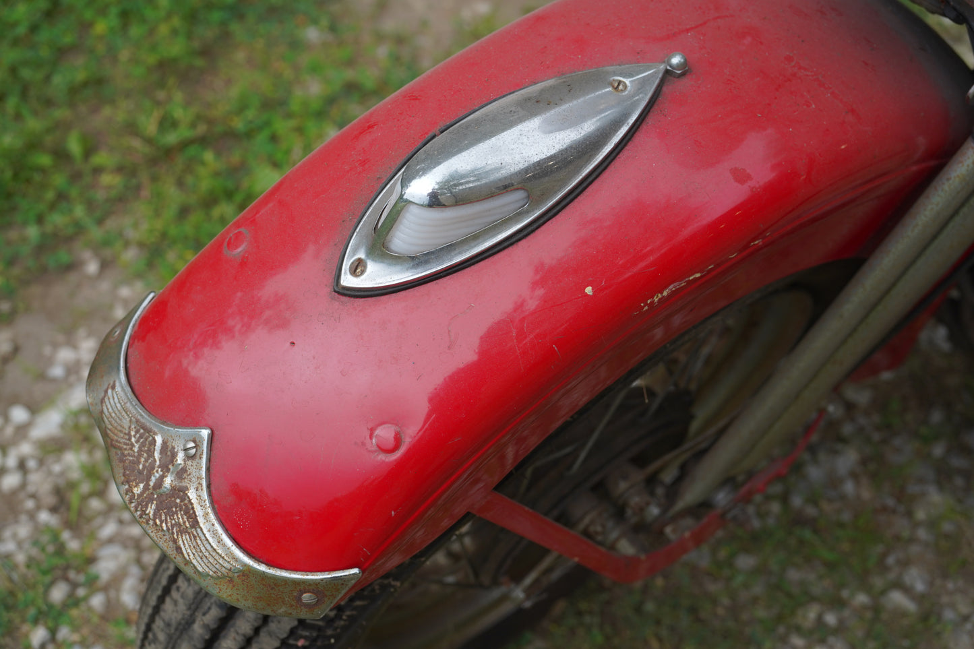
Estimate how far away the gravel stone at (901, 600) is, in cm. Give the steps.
Opposite edges: (882, 596), (917, 609)
Real size ≈ 2.3 cm
Size in the image = √((917 - 882)² + (609 - 596)²) = 37 px
Focal length ≈ 1420 px
Distance = focal length · real size / size in the image = 1420 · 2.3 / 37 = 88.3 cm
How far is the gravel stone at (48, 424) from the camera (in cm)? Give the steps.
Opposite edges: (29, 429), (60, 429)
Real size ≈ 2.1 cm
Size in the image = 60 - 29 = 31 px
Distance = focal length · real size / size in the image = 1420 · 2.1 / 31 = 96.2 cm
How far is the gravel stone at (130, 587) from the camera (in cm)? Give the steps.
Opposite edges: (137, 565), (126, 609)
Real size ≈ 2.7 cm
Size in the image = √((137 - 126)² + (609 - 565)²) = 45 px
Distance = focal length · real size / size in the image = 1420 · 2.7 / 45 = 85.2 cm
